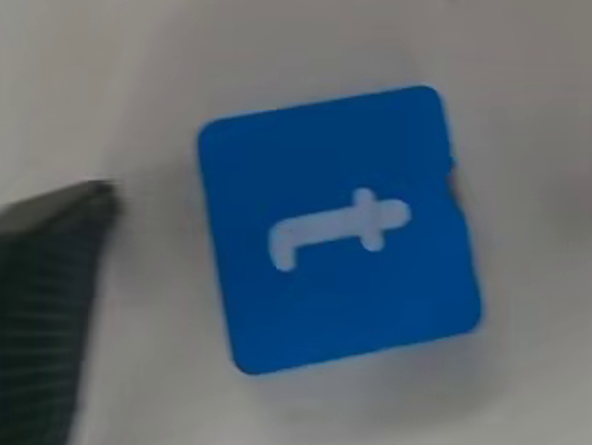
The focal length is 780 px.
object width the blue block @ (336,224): 1.2 inches
